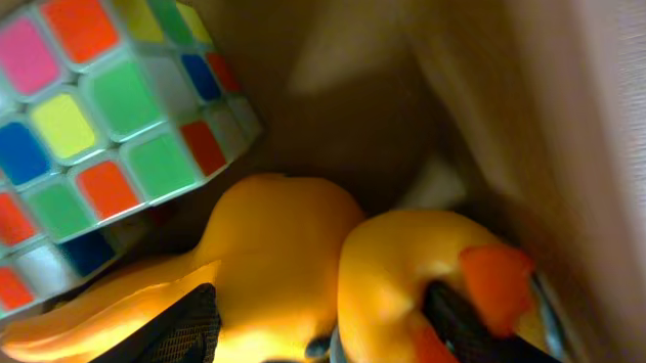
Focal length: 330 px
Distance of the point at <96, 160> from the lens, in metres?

About 0.089 metres.

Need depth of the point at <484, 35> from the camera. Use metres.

Somewhere near 0.115 metres.

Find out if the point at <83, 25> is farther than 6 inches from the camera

No.

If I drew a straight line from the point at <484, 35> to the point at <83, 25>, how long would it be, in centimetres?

Approximately 12.0 centimetres.

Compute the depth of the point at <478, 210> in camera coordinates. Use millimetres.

Maybe 136 millimetres.

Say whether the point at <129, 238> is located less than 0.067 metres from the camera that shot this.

No.

